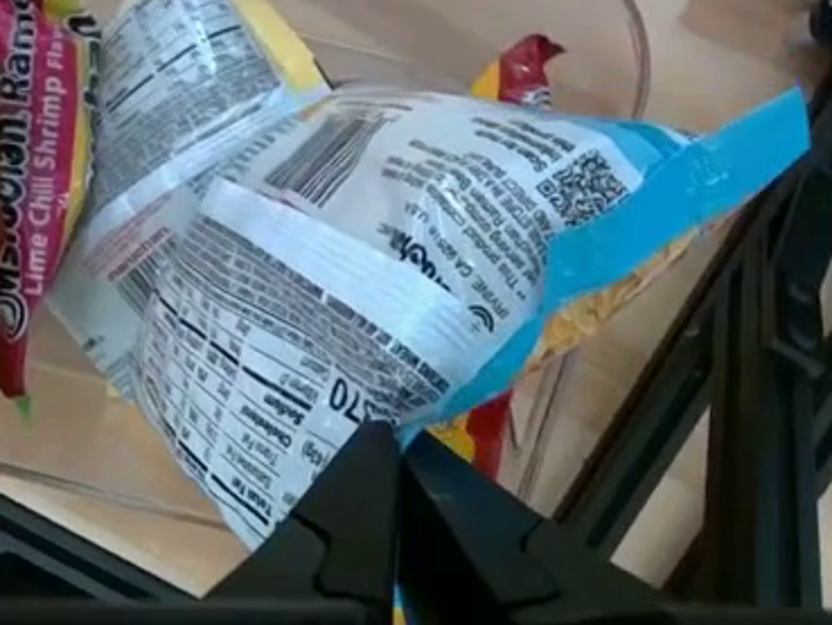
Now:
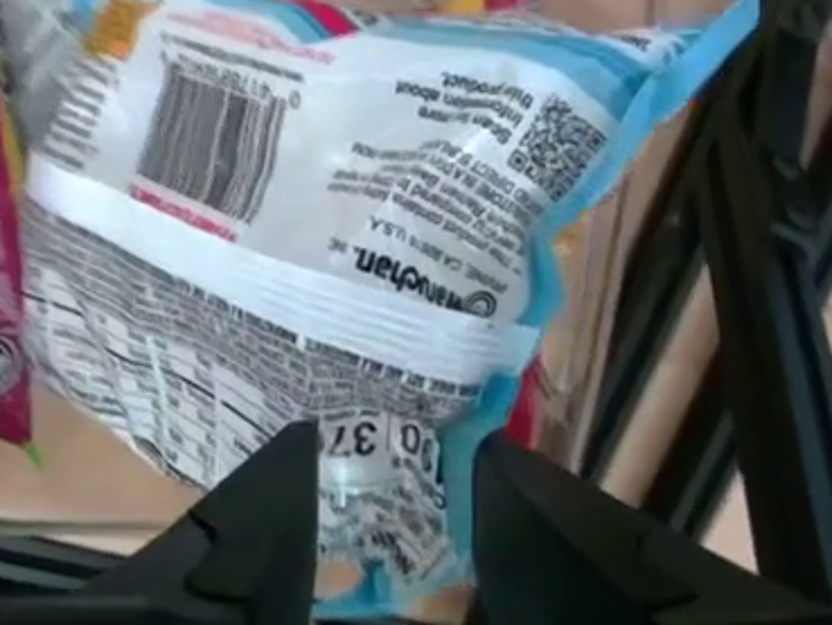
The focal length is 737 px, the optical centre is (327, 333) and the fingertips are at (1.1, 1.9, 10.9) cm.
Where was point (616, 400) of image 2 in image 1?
[614, 503]
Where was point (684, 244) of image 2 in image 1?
[701, 360]
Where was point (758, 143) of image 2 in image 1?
[776, 265]
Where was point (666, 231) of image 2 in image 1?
[684, 342]
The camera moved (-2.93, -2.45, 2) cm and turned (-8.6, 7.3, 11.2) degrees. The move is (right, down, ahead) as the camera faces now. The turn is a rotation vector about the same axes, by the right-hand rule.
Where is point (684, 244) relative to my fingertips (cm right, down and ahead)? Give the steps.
Same point in image 1: (701, 360)
Lens distortion: small
With the camera's turn undone = (701, 360) rotated by (8.6, -7.3, -11.2) degrees = (581, 190)
Shift in x = 581 - 684 = -103 px
Pixels from centre = 581 - 327 = 254 px
Depth = (focal length * move right - pixels from centre * move ahead) / shift = (737 * (-2.93) - 254 * 2) / (-103) = (-2159.41 - 508) / (-103) = -2667.41 / (-103) = 25.9 cm
Right of the camera = (x - centre x) * depth / focal length = (684 - 327) * 25.9 / 737 = 12.5 cm
Down from the camera = (y - centre y) * depth / focal length = (244 - 333) * 25.9 / 737 = -3.1 cm
Offset = (right, down, depth) - fingertips = (12.5, -3.1, 25.9) - (1.1, 1.9, 10.9) = (11.4, -5.0, 15.0) cm
Between the fingers? no
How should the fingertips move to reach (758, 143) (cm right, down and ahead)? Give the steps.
Same point in image 1: (776, 265)
Lens distortion: small
With the camera's turn undone = (776, 265) rotated by (8.6, -7.3, -11.2) degrees = (637, 84)
Shift in x = 637 - 758 = -121 px
Pixels from centre = 637 - 327 = 310 px
Depth = (focal length * move right - pixels from centre * move ahead) / shift = (737 * (-2.93) - 310 * 2) / (-121) = (-2159.41 - 620) / (-121) = -2779.41 / (-121) = 23.0 cm
Right of the camera ≈ 13.6 cm
Down from the camera ≈ -6.0 cm
Offset = (right, down, depth) - fingertips = (13.6, -6.0, 23.0) - (1.1, 1.9, 10.9) = (12.5, -7.9, 12.1) cm
Between the fingers? no
